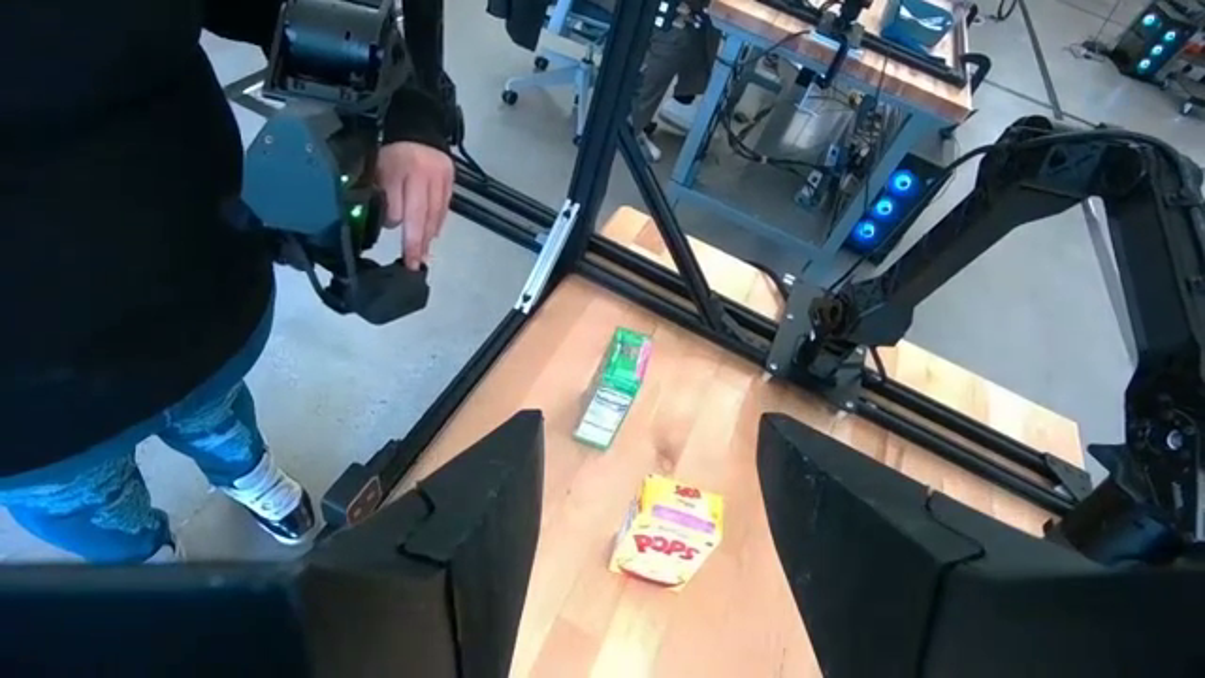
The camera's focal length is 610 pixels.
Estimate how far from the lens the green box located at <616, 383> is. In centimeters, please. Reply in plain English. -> From the lens, the green box located at <616, 383> is about 59.1 centimeters away.
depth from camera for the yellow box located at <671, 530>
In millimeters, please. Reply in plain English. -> The range from the camera to the yellow box located at <671, 530> is 513 millimeters.
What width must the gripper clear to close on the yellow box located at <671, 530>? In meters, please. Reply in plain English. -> The real-world width of the yellow box located at <671, 530> is close to 0.080 meters.
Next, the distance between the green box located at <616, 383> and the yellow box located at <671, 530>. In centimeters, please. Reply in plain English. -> The distance of the green box located at <616, 383> from the yellow box located at <671, 530> is about 14.8 centimeters.
